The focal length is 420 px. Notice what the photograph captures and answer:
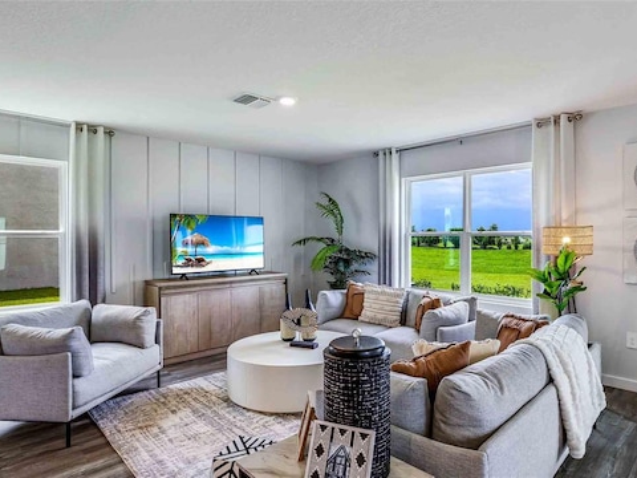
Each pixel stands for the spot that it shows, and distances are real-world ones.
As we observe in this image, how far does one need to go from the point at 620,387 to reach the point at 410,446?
301 cm

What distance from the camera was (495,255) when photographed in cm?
444

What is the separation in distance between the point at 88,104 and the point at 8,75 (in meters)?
0.67

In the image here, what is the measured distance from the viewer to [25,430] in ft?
10.1

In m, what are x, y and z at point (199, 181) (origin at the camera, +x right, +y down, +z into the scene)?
(-1.46, -0.72, 5.40)

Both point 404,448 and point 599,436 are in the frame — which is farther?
point 599,436

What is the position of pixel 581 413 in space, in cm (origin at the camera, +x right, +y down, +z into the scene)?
(138, 91, 206)

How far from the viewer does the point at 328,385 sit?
1.37m

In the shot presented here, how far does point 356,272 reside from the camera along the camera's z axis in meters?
5.74

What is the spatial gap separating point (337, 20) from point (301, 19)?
0.18 meters

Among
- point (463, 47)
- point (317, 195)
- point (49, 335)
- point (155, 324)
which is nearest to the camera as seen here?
point (463, 47)

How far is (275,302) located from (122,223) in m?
1.96

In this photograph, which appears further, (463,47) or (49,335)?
(49,335)

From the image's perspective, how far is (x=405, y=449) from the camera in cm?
153

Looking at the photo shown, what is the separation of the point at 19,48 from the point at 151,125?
176 cm

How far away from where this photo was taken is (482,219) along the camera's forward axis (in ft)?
14.9

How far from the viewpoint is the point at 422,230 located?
16.9 feet

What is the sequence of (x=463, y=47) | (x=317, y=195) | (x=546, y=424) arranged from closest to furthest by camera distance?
(x=546, y=424) < (x=463, y=47) < (x=317, y=195)

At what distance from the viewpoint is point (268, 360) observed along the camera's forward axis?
3.21 meters

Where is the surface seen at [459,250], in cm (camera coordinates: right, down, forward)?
(166, 13, 476)

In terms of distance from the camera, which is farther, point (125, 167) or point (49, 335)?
point (125, 167)

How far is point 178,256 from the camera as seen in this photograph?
4957mm

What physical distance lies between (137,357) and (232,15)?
265cm
